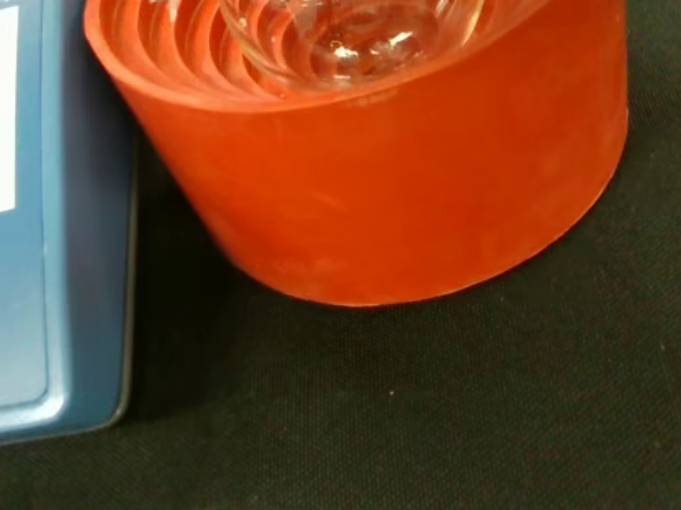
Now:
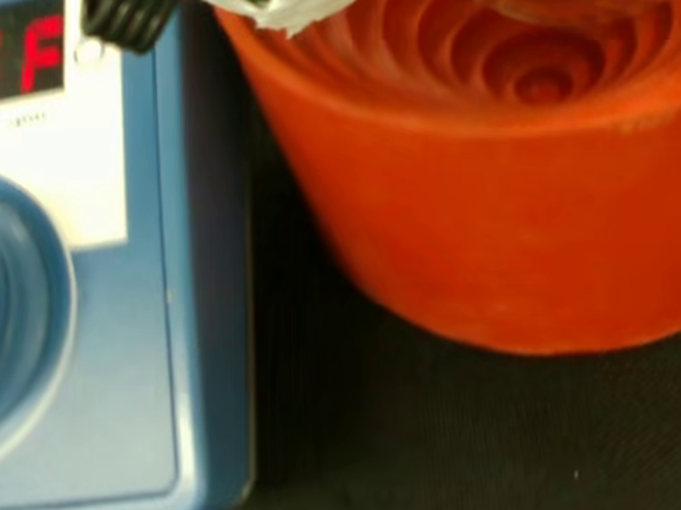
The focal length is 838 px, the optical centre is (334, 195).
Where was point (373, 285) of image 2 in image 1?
[236, 253]
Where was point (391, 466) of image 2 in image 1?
[247, 399]
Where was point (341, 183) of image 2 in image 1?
[186, 161]
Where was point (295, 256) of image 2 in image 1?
[187, 239]
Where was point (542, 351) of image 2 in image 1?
[371, 300]
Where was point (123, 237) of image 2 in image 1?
[12, 207]
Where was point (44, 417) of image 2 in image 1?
out of view
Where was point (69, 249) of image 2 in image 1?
out of view
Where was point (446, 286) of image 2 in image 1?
[281, 245]
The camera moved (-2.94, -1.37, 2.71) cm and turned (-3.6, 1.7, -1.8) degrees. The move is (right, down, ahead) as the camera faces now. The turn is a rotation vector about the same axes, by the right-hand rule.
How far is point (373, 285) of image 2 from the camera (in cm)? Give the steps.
Same point in image 1: (236, 253)
Lens distortion: small
Without the rotation = (236, 253) rotated by (3.6, -1.7, 1.8) degrees = (210, 197)
Parallax in x = 210 − 373 = -163 px
Pixels from centre = 210 − 334 = -124 px
Depth = (focal length × move right − pixels from centre × move ahead) / parallax = (838 × (-2.94) − (-124) × 2.71) / (-163) = (-2463.72 − (-336.04)) / (-163) = -2127.68 / (-163) = 13.1 cm
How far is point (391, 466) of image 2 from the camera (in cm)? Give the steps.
Same point in image 1: (247, 399)
Lens distortion: small
Without the rotation = (247, 399) rotated by (3.6, -1.7, 1.8) degrees = (218, 341)
Parallax in x = 218 − 391 = -173 px
Pixels from centre = 218 − 334 = -116 px
Depth = (focal length × move right − pixels from centre × move ahead) / parallax = (838 × (-2.94) − (-116) × 2.71) / (-173) = (-2463.72 − (-314.36)) / (-173) = -2149.36 / (-173) = 12.4 cm
